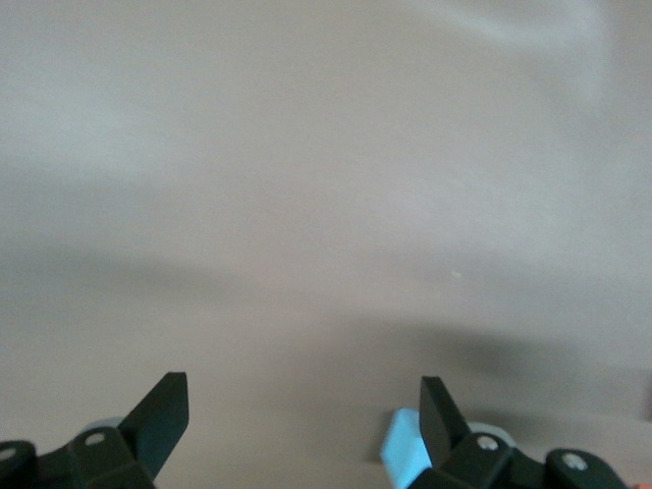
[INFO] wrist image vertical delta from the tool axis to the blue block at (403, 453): 6.5 in down
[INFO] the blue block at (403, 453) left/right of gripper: Right
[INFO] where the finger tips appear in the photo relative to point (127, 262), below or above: Below
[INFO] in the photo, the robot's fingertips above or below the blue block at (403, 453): Above
